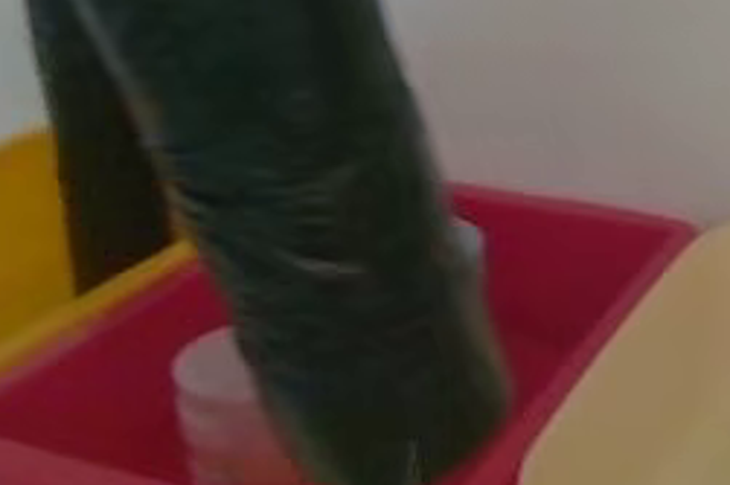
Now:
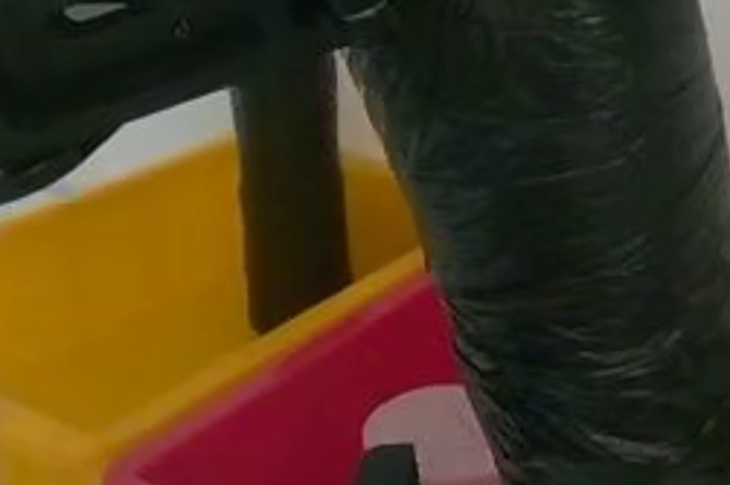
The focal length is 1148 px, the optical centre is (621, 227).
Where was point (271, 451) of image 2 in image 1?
[91, 399]
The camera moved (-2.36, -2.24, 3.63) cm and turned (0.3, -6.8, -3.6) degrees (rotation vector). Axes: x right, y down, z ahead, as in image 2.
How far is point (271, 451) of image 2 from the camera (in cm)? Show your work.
Match in image 1: (91, 399)
Lens distortion: small
With the camera's turn undone = (91, 399) rotated by (-0.3, 6.8, 3.6) degrees = (239, 369)
Shift in y = 369 - 451 = -82 px
Pixels from centre = 369 - 227 = 142 px
Depth = (focal length * move down - pixels from centre * move ahead) / shift = (1148 * (-2.24) - 142 * 3.63) / (-82) = (-2571.52 - 515.46) / (-82) = -3086.98 / (-82) = 37.6 cm
